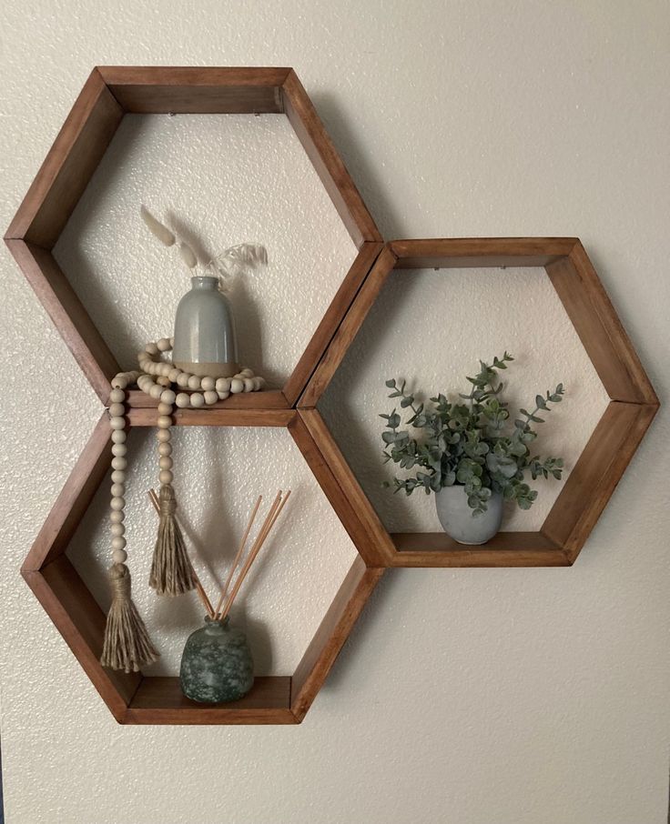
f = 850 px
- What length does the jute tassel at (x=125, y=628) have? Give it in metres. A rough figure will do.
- 0.12 m
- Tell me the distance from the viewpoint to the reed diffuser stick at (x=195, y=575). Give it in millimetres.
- 936 mm
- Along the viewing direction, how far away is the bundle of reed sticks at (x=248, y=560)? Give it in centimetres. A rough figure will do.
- 98 cm
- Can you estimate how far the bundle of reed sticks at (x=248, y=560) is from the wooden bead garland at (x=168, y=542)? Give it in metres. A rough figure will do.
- 0.11 m
